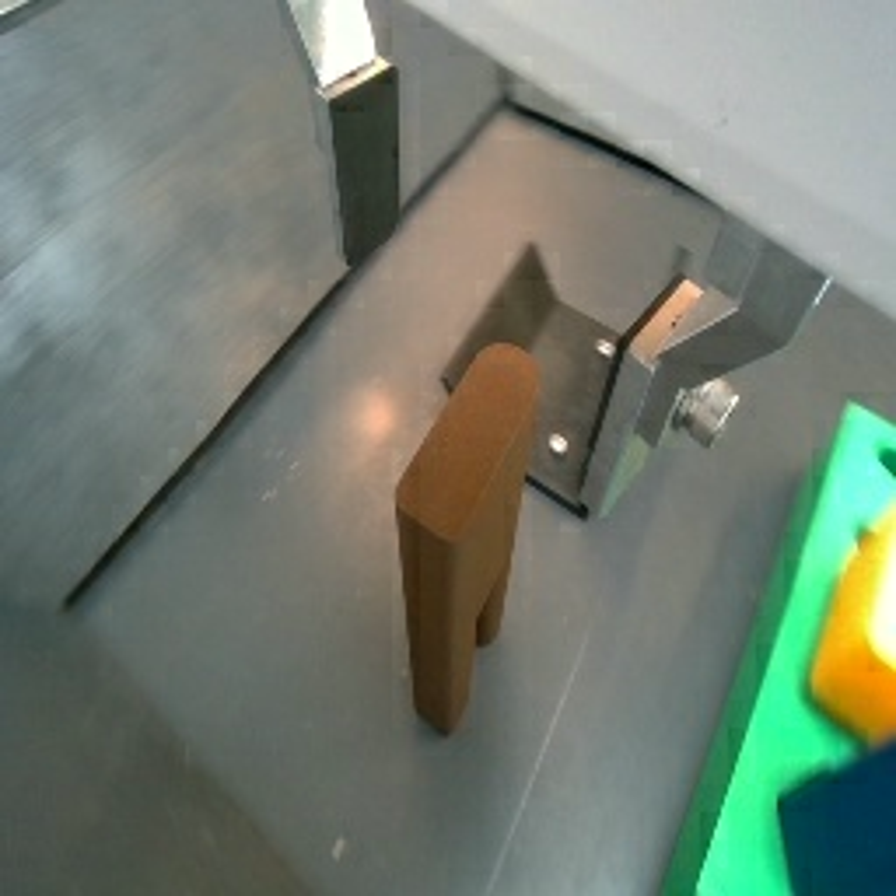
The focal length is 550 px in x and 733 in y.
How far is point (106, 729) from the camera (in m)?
0.26
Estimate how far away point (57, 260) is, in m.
0.31
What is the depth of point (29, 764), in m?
0.23
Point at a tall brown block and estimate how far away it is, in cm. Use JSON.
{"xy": [460, 498], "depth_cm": 16.4}
